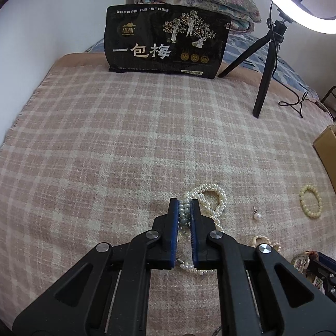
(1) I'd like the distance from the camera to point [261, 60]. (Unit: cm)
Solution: Looks like 49.4 cm.
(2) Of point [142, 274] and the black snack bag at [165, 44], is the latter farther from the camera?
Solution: yes
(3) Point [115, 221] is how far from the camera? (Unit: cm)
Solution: It's roughly 14.9 cm from the lens.
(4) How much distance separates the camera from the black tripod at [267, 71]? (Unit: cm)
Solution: The black tripod at [267, 71] sits about 20.8 cm away.
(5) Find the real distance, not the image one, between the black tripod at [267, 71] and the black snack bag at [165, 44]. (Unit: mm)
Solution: 195 mm
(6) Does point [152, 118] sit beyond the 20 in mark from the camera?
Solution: no
